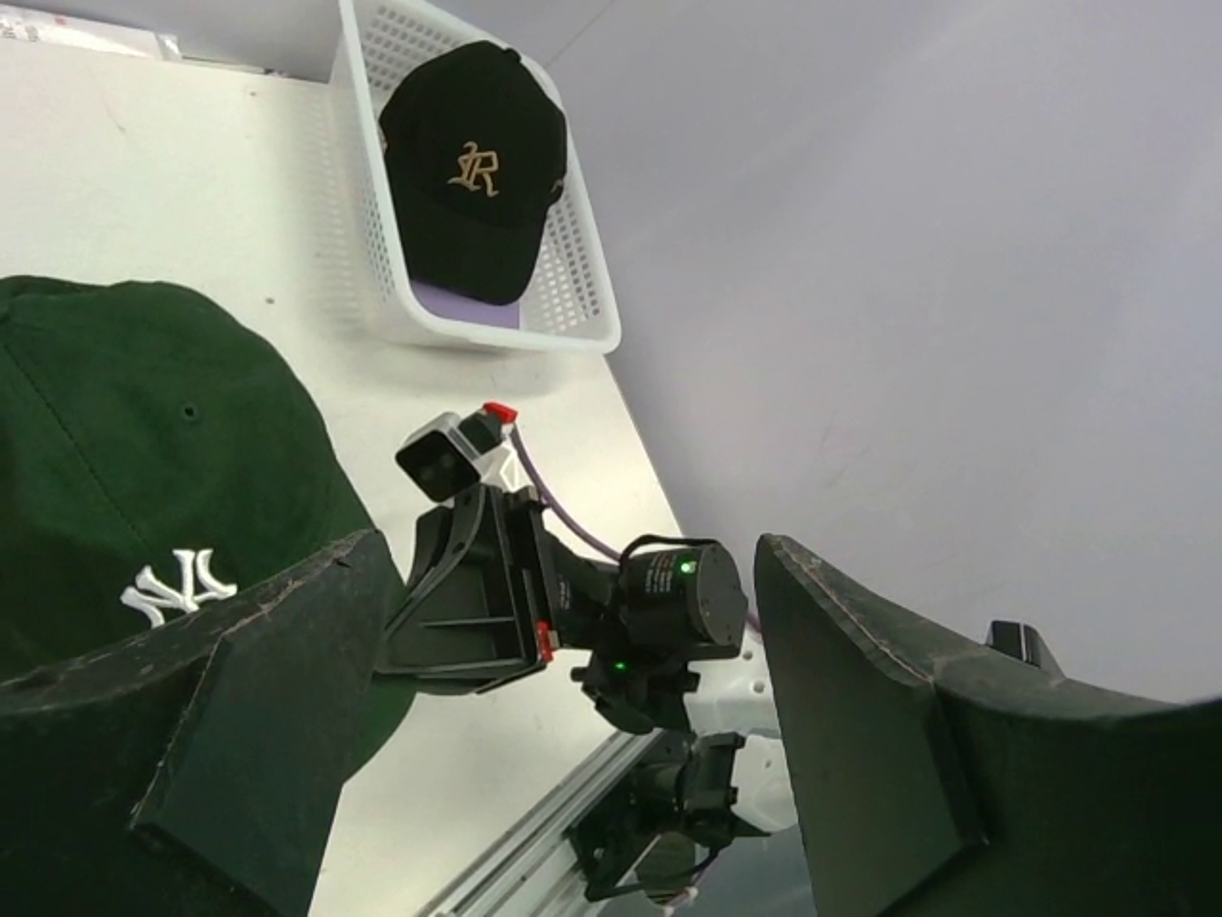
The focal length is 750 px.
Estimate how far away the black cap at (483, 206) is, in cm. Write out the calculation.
Actual size ≈ 23.0 cm
Endpoints: (462, 46), (497, 302)
Size in the image = √((497 − 462)² + (302 − 46)²) = 258 px
Depth = focal length × actual size / size in the image = 750 × 23.0 / 258 = 66.9 cm
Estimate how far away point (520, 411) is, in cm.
78.9
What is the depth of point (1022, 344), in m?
0.69
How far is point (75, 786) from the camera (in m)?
0.06
